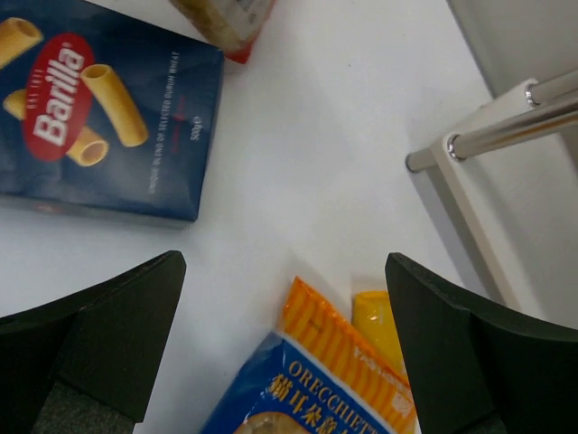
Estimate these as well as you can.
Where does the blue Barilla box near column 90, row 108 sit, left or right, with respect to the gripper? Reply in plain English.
Should be left.
